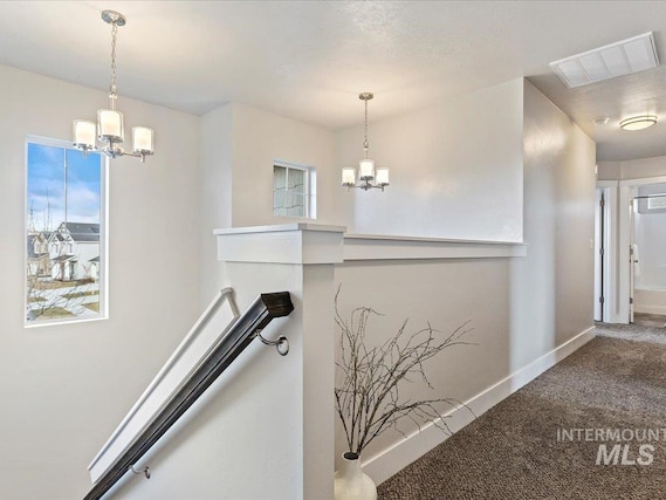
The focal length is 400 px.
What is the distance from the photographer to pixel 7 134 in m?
3.05

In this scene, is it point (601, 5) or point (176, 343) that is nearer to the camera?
point (601, 5)

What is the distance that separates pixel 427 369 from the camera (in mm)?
2142

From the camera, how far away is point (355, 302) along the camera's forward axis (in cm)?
173

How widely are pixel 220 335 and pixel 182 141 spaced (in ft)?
11.3

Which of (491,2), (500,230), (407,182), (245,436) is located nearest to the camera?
(245,436)

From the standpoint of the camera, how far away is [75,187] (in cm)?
351

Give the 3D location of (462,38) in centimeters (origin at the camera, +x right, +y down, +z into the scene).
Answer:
(88, -144, 270)

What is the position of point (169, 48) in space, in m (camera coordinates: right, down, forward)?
(-1.18, -1.45, 2.83)

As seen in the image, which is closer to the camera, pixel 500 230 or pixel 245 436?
pixel 245 436

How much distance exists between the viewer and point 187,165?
4.14 m

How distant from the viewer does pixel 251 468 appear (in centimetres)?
115

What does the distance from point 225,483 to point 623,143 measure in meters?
6.09

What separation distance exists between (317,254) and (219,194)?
3193 millimetres

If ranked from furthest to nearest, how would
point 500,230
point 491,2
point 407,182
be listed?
point 407,182 > point 500,230 > point 491,2

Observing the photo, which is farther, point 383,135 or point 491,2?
point 383,135

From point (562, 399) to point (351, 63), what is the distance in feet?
9.75

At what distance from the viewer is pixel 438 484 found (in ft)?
6.22

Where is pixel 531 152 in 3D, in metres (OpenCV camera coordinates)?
(1.73, -0.85, 3.47)

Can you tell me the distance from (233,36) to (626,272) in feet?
20.4

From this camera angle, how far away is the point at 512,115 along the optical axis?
3.39 metres

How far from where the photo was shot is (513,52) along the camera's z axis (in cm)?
289

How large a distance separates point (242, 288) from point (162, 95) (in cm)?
322
